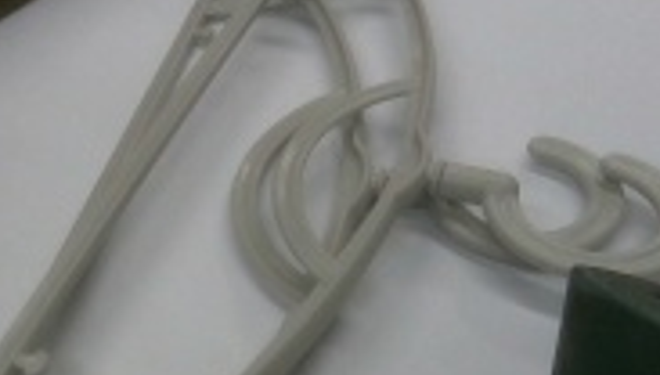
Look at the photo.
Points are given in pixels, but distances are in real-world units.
The spot at column 492, row 268 and the spot at column 582, row 315: distance? Answer: 7.0 inches.
What's the camera's distance to the spot at column 582, row 315? Answer: 3.9 inches.
Tell me the distance from the camera to the spot at column 503, row 308. Answer: 10.2 inches.
Please tell me the depth of the spot at column 319, row 153 as seen from the camera. Answer: 12.7 inches.
How much distance separates the camera from the spot at column 492, row 268? Answer: 10.7 inches.
does the spot at column 102, row 189 exceed 8 inches in distance from the camera
(yes/no) Answer: Yes.
Depth reading at the spot at column 387, row 77? Answer: 14.3 inches.
Guess how far the spot at column 261, row 315 is from the lens. Answer: 10.2 inches.
